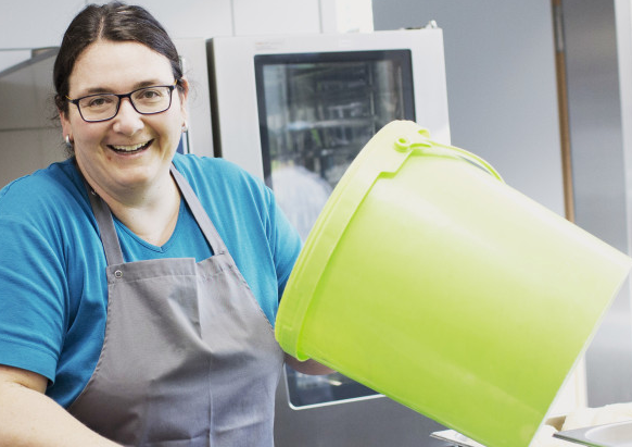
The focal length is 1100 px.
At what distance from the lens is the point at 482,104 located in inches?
136

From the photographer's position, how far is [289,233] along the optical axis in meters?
1.56

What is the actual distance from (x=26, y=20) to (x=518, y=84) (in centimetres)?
157

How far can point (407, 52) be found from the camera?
2376 millimetres

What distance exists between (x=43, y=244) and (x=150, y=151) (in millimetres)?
174

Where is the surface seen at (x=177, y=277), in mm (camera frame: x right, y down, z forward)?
(-173, 68, 1368)

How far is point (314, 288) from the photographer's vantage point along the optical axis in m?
0.99

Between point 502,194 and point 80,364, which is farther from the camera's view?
point 80,364

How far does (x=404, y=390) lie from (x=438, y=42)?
1524 millimetres

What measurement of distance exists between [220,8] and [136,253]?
1489 mm

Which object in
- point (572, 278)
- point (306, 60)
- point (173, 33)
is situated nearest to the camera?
point (572, 278)

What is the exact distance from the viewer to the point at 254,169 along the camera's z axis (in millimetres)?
2171

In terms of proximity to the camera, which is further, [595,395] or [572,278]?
[595,395]

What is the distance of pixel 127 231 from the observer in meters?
1.39

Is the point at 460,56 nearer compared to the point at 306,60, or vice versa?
the point at 306,60

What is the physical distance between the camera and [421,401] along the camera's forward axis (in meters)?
0.99

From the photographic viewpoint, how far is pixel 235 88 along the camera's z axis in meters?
2.14

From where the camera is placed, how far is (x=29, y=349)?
3.89ft

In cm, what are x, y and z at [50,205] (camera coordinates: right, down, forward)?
(-32, -2, 130)

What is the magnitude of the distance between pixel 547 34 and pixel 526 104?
222 mm

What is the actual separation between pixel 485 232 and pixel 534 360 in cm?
12

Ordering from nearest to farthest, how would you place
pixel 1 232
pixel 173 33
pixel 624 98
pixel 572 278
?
pixel 572 278 < pixel 1 232 < pixel 173 33 < pixel 624 98

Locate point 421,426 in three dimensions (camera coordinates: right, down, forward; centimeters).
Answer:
(23, 44, 242)
